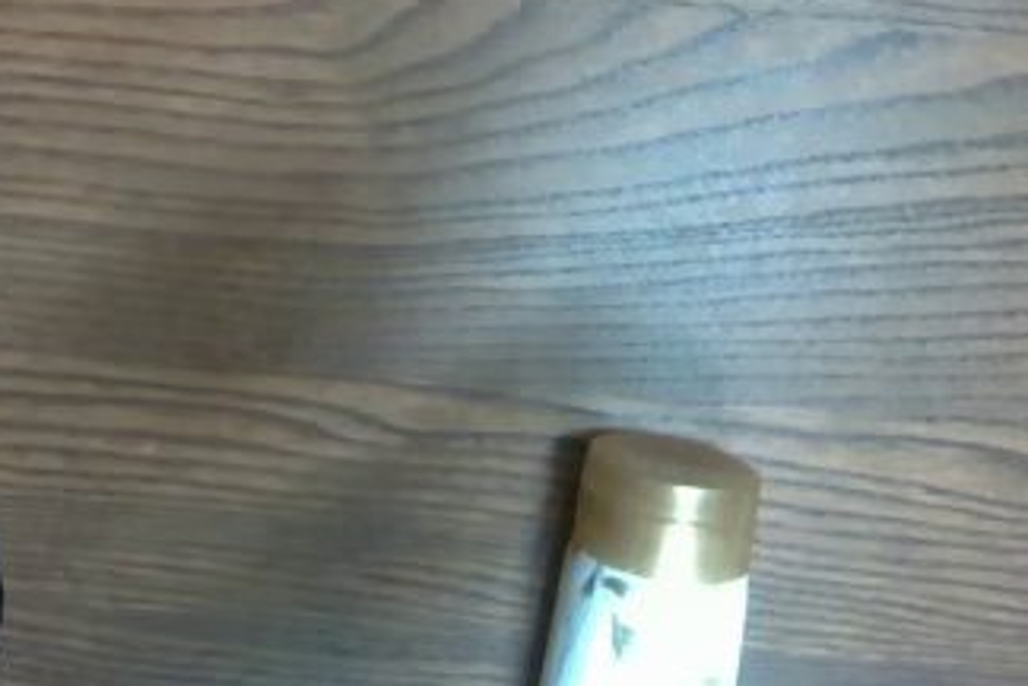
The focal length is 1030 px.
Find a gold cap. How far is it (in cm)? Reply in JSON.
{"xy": [664, 493], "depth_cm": 26.0}
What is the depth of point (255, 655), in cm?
29.8
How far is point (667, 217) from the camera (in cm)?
31.0
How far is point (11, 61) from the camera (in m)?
0.306
